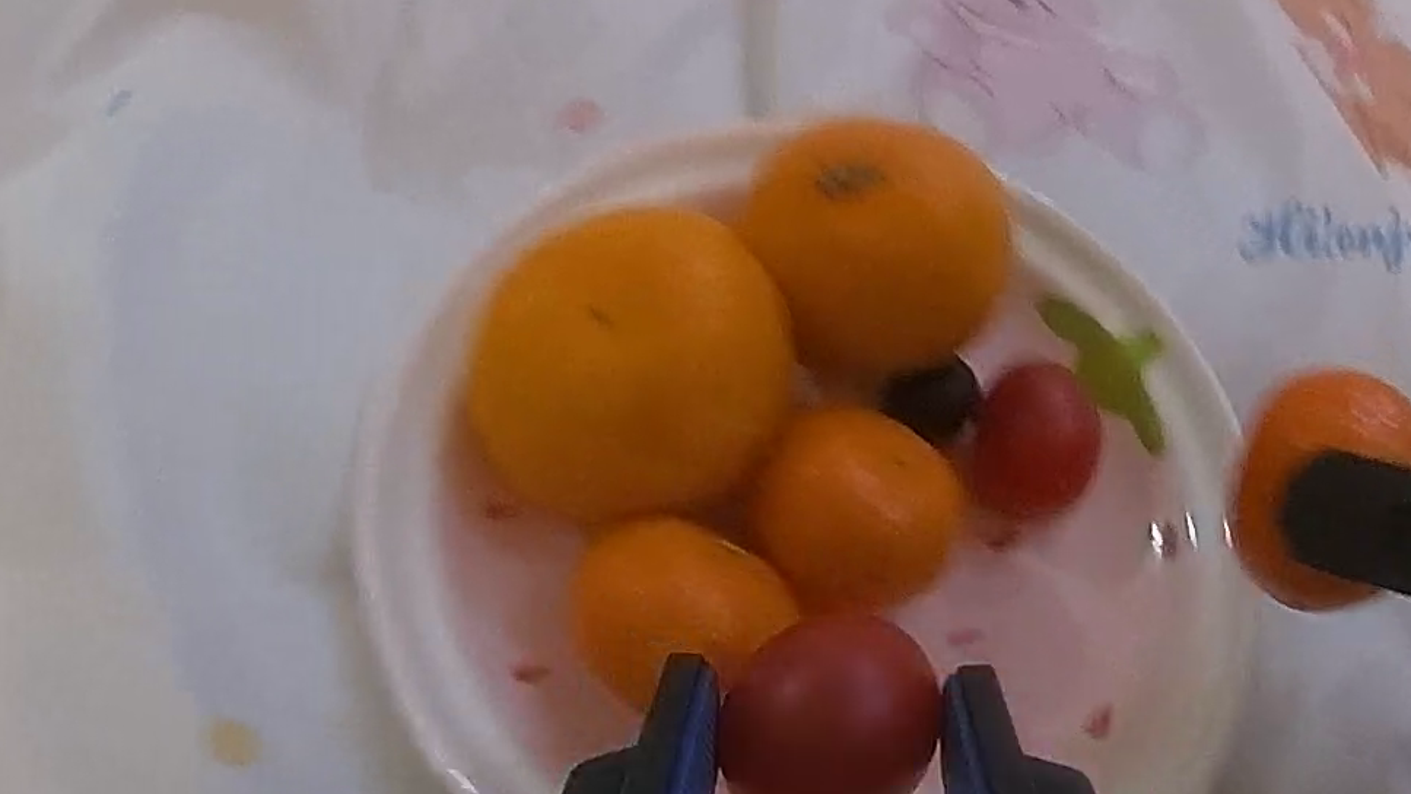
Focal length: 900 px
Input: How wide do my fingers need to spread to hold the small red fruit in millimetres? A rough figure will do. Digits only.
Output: 31
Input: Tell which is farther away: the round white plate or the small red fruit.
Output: small red fruit
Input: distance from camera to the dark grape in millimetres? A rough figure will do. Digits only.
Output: 206
